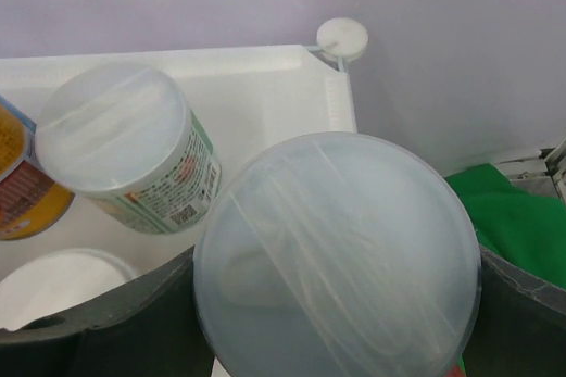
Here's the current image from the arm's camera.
Would the gripper need to open wider for the pale translucent lid than for the round knob? yes
Should I tell someone to clear more table space for the round knob than for the pale translucent lid? no
When a scanner sweeps this picture from top to bottom, does it reach the pale translucent lid later than the round knob? yes
